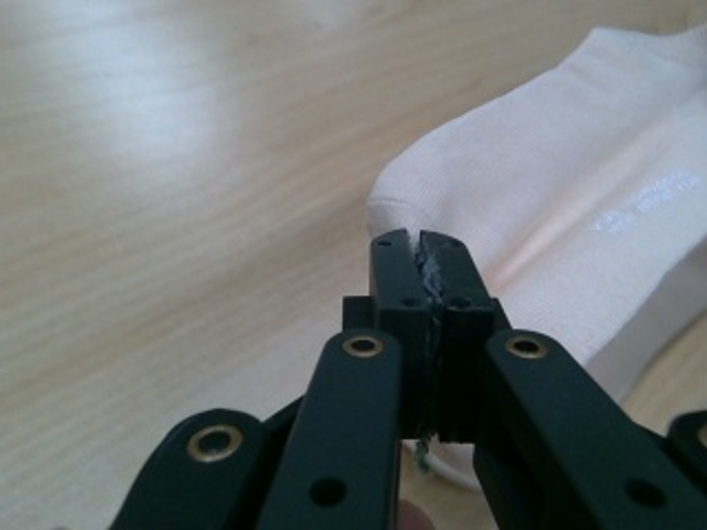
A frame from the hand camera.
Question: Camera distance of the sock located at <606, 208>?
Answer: Approx. 13.9 centimetres.

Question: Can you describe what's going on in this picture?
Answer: A black gripper with metal-ringed joints reaches in from the bottom of the view, over a pale wood-grain surface. Beyond its tips, a piece of light pinkish fabric that looks like a sock lies on the surface, with some pale lettering or a pattern on it.

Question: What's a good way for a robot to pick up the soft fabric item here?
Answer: Pinch a fold of the fabric gently between the jaws and lift slowly so it doesn't slip or stretch.

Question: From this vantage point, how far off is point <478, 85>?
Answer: Approx. 26.7 centimetres.

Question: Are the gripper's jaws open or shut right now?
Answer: Closed, or nearly so

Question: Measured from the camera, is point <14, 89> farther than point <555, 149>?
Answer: Yep.

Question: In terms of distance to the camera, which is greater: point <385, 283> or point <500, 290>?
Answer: Point <500, 290>.

